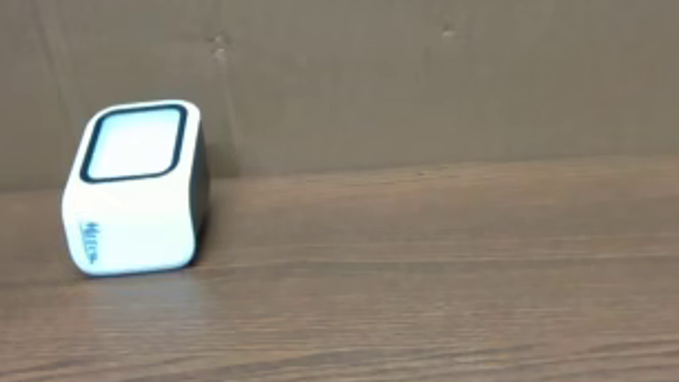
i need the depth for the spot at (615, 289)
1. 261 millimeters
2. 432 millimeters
2

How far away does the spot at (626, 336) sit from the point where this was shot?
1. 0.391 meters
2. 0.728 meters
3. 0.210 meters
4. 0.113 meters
1

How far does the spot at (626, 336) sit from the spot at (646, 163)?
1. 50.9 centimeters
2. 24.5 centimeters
2

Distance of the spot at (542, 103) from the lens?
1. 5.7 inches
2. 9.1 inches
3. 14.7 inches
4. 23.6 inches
4

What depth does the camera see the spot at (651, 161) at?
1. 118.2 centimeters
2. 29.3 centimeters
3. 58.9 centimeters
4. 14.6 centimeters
3

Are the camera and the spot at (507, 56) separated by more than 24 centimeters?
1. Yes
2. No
1

